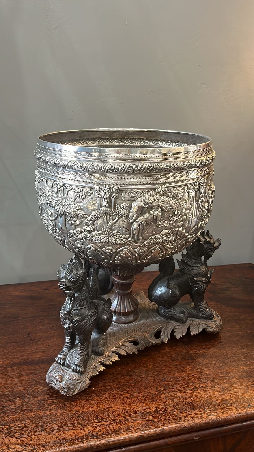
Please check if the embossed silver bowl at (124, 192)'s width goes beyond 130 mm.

Yes

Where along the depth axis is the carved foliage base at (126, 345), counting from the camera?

847 mm

